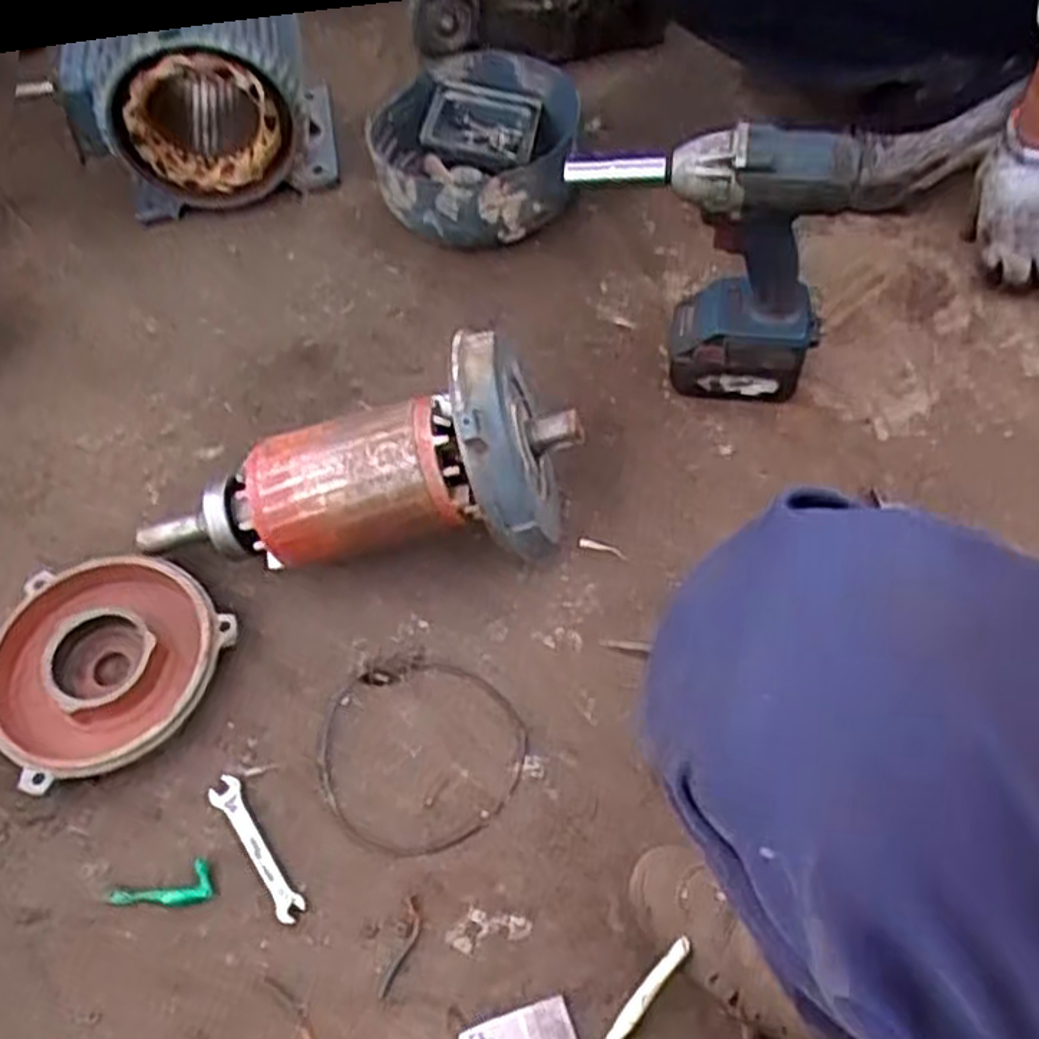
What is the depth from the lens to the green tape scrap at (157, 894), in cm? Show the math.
Edges: (108, 903), (210, 865)
Real size across the line of sight ≈ 7.7 cm
Size in the image = √((210 − 108)² + (903 − 865)²) = 109 px
Focal length ≈ 980 px
Depth = focal length × real size / size in the image = 980 × 7.7 / 109 = 69.2 cm
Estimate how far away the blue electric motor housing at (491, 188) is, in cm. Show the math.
Edges: (364, 133), (580, 133)
Real size across the line of sight ≈ 23.3 cm
Size in the image = 580 − 364 = 216 px
Depth = focal length × real size / size in the image = 980 × 23.3 / 216 = 105.7 cm
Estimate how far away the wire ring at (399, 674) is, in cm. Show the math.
Edges: (317, 750), (529, 750)
Real size across the line of sight ≈ 16.0 cm
Size in the image = 529 − 317 = 212 px
Depth = focal length × real size / size in the image = 980 × 16.0 / 212 = 74.0 cm
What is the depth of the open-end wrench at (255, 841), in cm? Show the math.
Edges: (218, 780), (296, 923)
Real size across the line of sight ≈ 11.7 cm
Size in the image = √((296 − 218)² + (923 − 780)²) = 163 px
Depth = focal length × real size / size in the image = 980 × 11.7 / 163 = 70.3 cm
